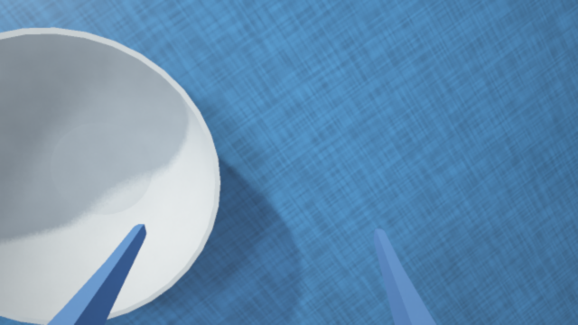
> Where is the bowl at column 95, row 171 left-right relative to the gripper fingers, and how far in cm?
left by 12.9cm
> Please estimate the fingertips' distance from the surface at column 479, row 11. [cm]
27.9cm
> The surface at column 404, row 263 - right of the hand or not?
yes
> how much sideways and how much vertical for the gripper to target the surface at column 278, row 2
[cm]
right by 0.0cm, then up by 5.8cm
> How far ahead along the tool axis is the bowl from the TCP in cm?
11.2cm
